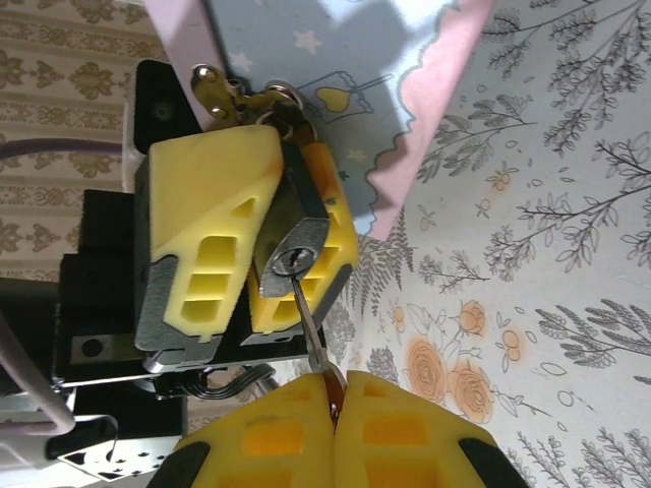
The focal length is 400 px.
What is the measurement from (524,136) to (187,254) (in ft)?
0.489

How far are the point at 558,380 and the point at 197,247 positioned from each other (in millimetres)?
146

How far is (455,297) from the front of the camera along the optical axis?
0.705 feet

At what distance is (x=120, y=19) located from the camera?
72.4cm

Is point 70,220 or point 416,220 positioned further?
point 70,220

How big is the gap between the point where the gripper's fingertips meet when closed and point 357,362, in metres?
0.248

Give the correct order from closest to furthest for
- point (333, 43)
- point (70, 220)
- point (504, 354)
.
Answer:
point (333, 43)
point (504, 354)
point (70, 220)

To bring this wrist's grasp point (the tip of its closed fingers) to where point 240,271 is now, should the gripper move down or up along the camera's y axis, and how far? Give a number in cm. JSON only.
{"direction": "up", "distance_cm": 2.8}

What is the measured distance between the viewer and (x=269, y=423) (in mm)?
71

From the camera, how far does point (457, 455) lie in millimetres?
59

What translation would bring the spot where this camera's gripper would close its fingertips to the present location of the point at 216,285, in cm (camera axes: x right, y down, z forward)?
(-3.2, -2.4, 1.5)

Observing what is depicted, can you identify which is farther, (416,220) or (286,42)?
(416,220)

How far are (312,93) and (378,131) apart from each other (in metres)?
0.020

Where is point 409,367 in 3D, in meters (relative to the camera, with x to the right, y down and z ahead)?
(0.052, 0.080, 0.257)

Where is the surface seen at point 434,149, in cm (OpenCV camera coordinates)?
(6.2, -5.5, 23.2)

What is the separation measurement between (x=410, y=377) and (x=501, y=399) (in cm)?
7.9

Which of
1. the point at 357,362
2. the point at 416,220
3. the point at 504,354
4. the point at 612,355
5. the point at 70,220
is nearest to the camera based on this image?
the point at 612,355

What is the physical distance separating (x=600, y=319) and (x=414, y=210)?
0.129m

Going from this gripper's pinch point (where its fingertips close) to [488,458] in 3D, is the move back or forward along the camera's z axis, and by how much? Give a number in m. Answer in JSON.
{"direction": "back", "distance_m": 0.035}

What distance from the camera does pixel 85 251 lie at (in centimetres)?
13.7

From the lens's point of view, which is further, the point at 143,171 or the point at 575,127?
the point at 575,127

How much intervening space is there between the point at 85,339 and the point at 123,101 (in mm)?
721

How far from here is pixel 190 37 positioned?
0.091m

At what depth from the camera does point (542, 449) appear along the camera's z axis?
0.162 meters

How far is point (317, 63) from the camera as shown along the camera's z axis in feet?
0.302

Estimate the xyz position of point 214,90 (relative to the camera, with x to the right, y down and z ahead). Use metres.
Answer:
(-0.030, -0.040, 0.102)

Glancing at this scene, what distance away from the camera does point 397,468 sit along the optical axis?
5.8 cm
